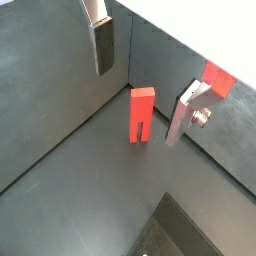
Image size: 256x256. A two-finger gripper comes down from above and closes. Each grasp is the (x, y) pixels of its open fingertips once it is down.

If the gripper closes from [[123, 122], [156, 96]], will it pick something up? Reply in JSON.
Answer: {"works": true}

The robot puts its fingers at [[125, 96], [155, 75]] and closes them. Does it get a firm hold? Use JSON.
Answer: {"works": false, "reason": "misses"}

